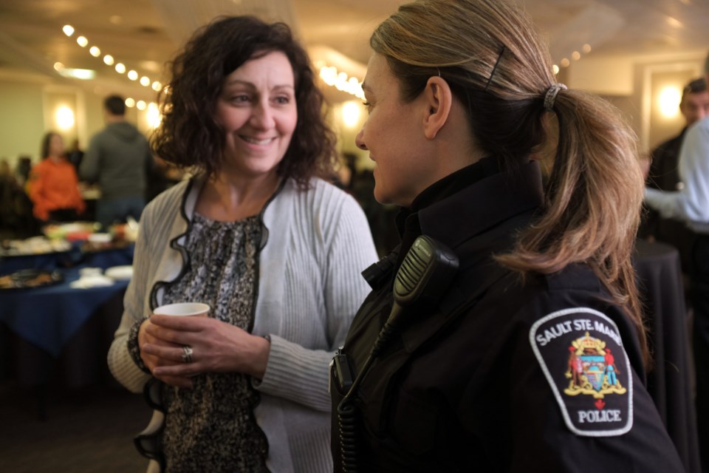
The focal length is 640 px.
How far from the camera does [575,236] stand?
0.75 m

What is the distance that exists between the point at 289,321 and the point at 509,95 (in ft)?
2.35

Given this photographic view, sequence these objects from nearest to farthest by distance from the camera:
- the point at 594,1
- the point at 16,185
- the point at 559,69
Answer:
the point at 594,1, the point at 16,185, the point at 559,69

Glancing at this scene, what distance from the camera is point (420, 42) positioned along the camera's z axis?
872mm

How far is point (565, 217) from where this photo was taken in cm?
80

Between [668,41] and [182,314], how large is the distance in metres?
11.5

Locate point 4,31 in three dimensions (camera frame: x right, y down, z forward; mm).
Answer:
(-4931, -2884, 9008)

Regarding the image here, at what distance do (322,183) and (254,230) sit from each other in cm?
20

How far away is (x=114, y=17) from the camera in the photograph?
8398 millimetres

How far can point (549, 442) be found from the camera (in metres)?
0.64

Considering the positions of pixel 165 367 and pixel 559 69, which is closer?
pixel 165 367

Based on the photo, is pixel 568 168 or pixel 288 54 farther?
pixel 288 54

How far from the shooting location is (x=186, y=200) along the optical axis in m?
1.54

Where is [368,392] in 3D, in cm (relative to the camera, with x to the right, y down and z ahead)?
(2, 20, 84)

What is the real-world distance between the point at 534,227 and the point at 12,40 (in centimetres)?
946

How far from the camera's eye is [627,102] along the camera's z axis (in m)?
1.34

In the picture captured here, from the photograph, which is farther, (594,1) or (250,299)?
(594,1)

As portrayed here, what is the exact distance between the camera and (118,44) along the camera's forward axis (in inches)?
405

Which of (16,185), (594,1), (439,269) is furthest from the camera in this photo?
(16,185)

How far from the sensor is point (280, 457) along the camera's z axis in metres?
1.30

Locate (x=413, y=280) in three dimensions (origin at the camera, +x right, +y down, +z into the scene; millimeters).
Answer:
(72, 54, 786)

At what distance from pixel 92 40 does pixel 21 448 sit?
8.31 m

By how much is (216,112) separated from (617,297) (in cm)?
104
